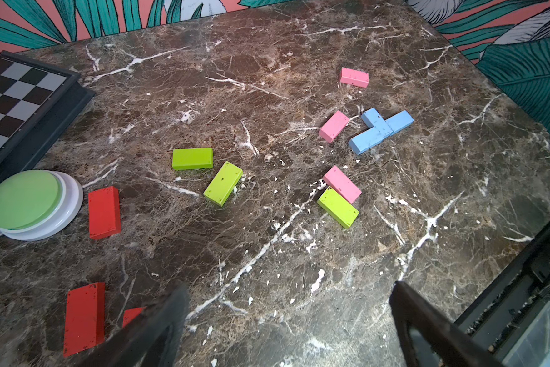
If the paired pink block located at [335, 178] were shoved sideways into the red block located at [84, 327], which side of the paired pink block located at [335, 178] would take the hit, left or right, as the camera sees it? Left.
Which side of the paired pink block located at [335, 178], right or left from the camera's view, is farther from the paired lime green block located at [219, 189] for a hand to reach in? Right.
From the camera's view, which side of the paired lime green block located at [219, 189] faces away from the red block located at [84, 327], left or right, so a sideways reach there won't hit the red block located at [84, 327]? Right.
